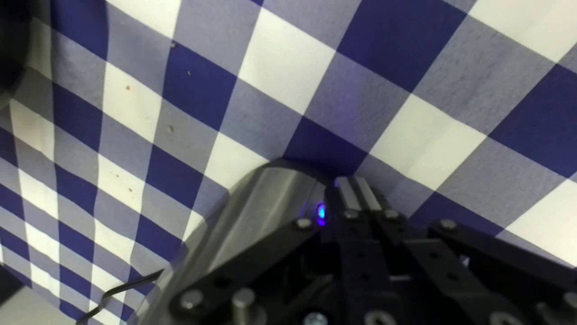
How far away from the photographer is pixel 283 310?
0.349 ft

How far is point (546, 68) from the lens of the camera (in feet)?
0.473

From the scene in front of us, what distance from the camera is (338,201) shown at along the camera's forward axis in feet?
0.490

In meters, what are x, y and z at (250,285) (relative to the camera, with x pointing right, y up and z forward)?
(-0.010, -0.033, 0.090)

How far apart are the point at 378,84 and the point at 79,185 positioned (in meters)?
0.274

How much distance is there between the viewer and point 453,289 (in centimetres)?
8.5

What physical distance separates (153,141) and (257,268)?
0.178 meters

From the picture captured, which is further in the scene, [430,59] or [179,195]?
[179,195]

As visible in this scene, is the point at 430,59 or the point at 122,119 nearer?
the point at 430,59

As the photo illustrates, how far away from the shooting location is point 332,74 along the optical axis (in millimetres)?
176

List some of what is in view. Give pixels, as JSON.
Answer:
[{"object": "small blue light", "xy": [321, 211]}]

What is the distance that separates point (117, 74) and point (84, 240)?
0.208 m

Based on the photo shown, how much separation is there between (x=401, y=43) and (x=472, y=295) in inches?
4.65

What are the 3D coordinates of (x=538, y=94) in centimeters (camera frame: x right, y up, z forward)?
(11.3, 3.1, 15.0)

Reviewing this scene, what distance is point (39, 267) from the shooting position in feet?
1.340

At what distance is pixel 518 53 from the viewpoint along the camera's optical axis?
145 mm

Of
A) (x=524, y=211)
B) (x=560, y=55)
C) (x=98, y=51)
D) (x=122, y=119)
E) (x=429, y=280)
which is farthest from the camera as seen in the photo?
(x=122, y=119)

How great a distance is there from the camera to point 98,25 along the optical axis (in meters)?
0.207
